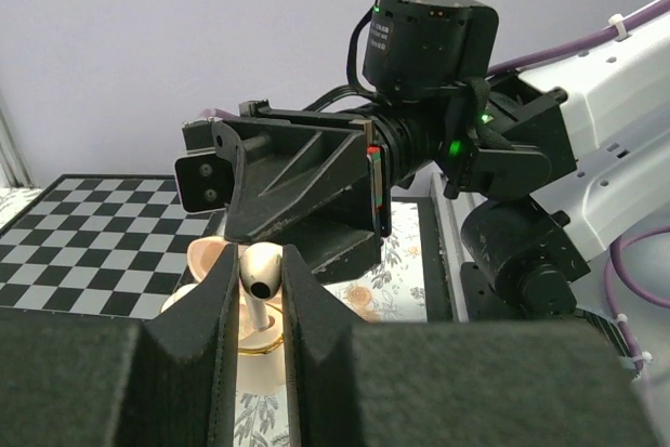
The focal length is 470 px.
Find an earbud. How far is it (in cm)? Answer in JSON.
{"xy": [260, 258], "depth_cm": 13.5}
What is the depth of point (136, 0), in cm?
65.2
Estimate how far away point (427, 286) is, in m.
0.516
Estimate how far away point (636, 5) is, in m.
0.543
